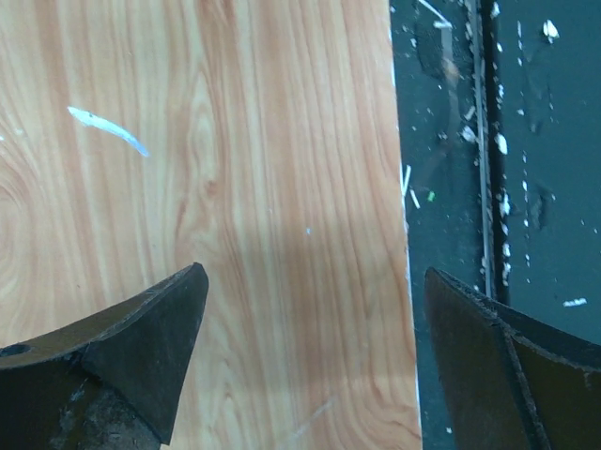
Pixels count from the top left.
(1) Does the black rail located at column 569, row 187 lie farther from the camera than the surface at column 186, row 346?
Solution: yes
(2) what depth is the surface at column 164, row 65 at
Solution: approx. 155 mm
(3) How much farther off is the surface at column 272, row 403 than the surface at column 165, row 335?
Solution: approx. 62 mm
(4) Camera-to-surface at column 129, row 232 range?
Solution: approx. 165 mm
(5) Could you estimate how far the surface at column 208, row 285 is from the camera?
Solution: approx. 154 mm
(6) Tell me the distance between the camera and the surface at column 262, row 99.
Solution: approx. 154 mm
